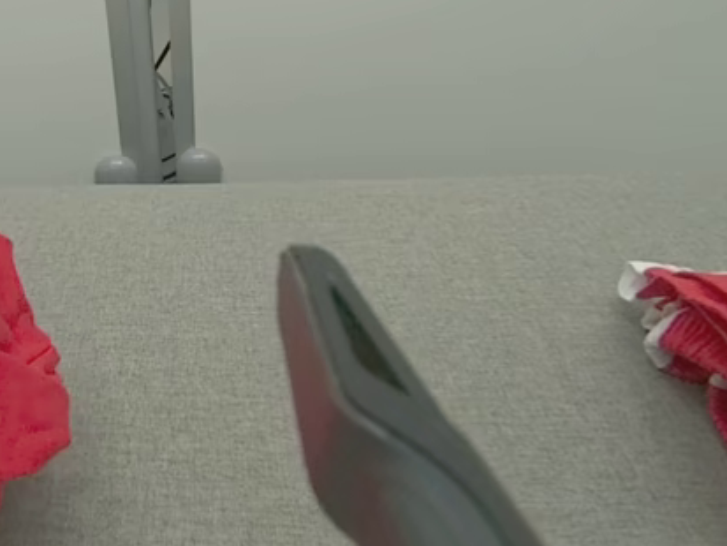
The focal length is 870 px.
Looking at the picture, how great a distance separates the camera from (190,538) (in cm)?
26.0

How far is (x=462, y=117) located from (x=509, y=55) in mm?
61

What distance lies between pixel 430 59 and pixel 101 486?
1.779ft

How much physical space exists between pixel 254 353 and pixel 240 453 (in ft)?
0.170

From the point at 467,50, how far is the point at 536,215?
1.045 ft

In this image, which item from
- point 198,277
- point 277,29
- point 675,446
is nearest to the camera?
point 675,446

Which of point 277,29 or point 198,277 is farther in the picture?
point 277,29

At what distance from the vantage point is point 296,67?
728mm

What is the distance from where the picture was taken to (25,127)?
0.711 m

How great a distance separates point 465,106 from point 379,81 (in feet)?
0.242

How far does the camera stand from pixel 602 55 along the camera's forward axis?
0.753m

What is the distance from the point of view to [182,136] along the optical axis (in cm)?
75.3

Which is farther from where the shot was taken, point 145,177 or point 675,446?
point 145,177

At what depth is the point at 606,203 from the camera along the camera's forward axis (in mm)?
474

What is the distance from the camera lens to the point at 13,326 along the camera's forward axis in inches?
9.42

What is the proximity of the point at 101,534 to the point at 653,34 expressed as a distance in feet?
2.065

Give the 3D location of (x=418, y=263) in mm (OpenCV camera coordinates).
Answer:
(21, -5, 401)

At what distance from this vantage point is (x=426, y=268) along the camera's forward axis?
0.399 meters

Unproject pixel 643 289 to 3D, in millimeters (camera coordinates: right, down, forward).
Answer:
(95, 5, 354)

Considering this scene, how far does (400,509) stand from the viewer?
7.8 centimetres

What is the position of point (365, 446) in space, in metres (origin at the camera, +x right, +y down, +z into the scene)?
(0.000, 0.016, 0.083)

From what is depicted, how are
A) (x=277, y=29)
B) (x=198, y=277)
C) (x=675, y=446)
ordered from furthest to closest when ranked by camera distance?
1. (x=277, y=29)
2. (x=198, y=277)
3. (x=675, y=446)
